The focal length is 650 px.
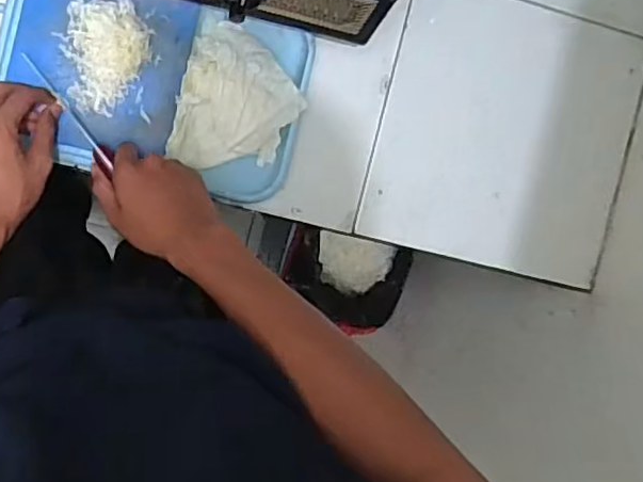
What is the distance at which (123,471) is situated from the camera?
343mm

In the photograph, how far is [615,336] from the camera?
2.570 feet

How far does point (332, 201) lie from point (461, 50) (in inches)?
8.43

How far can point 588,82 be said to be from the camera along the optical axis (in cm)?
77.7

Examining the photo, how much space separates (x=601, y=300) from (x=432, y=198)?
23.5cm

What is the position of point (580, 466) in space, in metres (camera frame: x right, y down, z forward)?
(0.279, 0.241, 0.799)

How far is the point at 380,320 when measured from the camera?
1194mm

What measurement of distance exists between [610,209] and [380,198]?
274mm

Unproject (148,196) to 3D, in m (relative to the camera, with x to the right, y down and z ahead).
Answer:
(-0.152, -0.040, 0.552)

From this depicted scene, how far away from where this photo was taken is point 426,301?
1098 mm

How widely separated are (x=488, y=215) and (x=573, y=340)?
0.19m

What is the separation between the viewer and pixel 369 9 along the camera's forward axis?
589 millimetres

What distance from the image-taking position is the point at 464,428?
3.285ft

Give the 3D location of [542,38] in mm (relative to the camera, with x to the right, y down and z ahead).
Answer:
(238, -225, 722)

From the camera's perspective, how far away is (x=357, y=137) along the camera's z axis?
705 millimetres

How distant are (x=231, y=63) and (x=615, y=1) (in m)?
0.43

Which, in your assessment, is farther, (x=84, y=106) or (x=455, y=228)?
(x=455, y=228)

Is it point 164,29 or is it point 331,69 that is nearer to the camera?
point 164,29

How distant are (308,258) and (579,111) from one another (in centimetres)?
49.9

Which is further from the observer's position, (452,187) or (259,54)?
(452,187)

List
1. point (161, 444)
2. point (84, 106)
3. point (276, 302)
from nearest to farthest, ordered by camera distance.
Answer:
point (161, 444) → point (276, 302) → point (84, 106)

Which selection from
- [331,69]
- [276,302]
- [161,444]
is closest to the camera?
[161,444]

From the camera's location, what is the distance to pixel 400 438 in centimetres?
42.0
